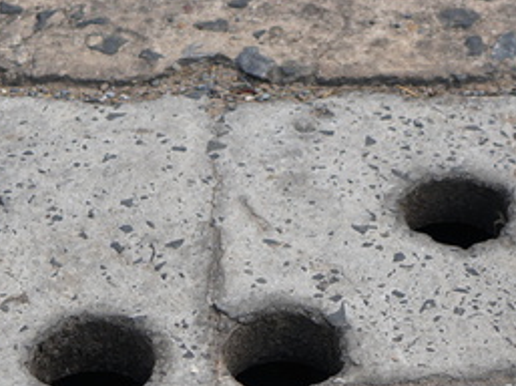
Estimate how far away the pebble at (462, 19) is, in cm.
390.8
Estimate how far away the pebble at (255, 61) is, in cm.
378.1
